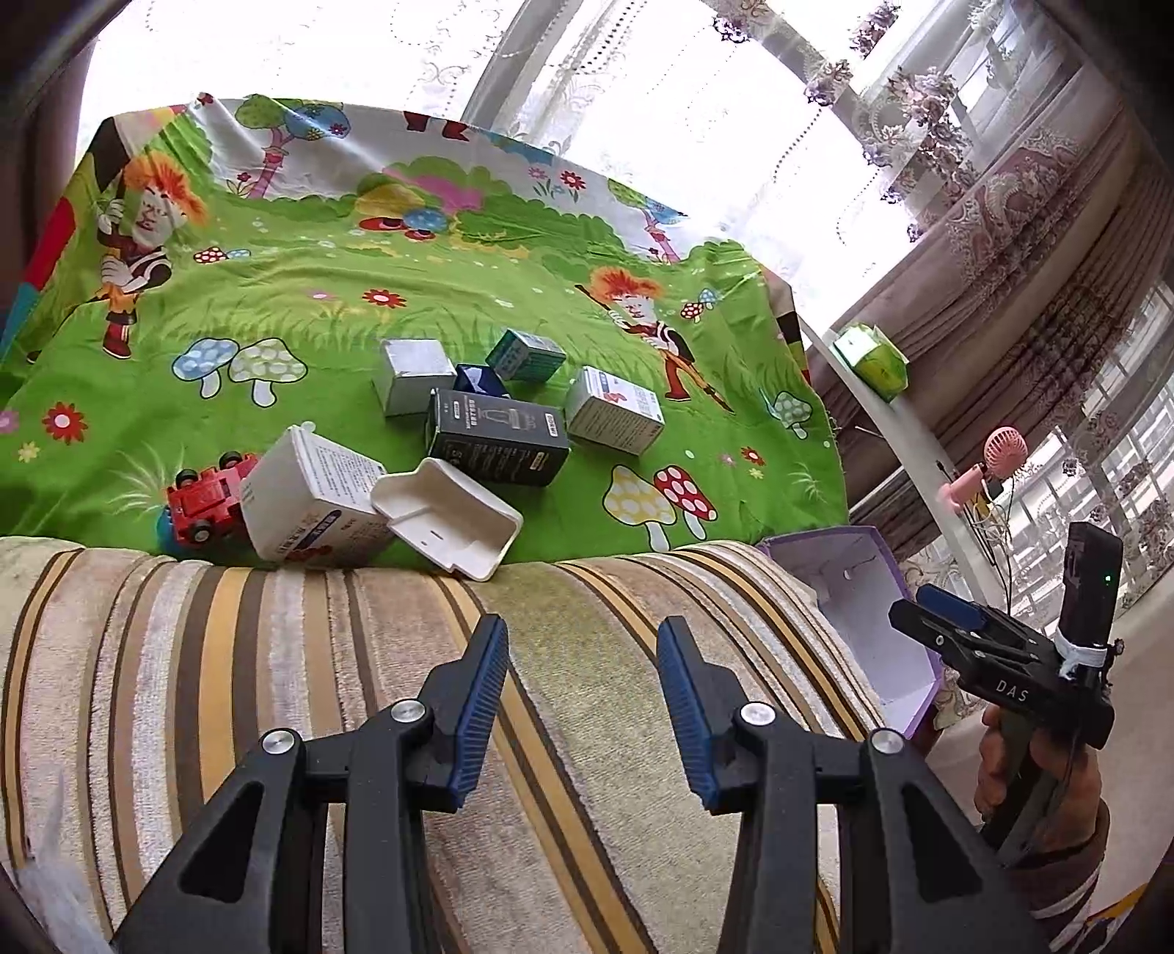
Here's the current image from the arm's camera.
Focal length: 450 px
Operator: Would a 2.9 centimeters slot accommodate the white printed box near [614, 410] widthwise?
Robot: No.
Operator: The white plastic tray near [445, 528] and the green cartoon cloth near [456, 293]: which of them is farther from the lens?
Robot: Of the white plastic tray near [445, 528] and the green cartoon cloth near [456, 293], the more remote from the camera is the green cartoon cloth.
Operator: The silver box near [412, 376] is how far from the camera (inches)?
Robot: The silver box near [412, 376] sits 10.1 inches from the camera.
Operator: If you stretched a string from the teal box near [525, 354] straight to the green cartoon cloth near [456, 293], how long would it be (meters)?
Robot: The estimated distance from the green cartoon cloth near [456, 293] to the teal box near [525, 354] is 0.163 meters.
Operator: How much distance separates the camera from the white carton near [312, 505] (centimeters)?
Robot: The estimated depth of the white carton near [312, 505] from the camera is 14.4 centimeters.
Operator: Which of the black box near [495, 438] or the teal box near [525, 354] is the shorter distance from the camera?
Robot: The black box near [495, 438] and the teal box near [525, 354] differ in depth, and the closer of them is the black box.
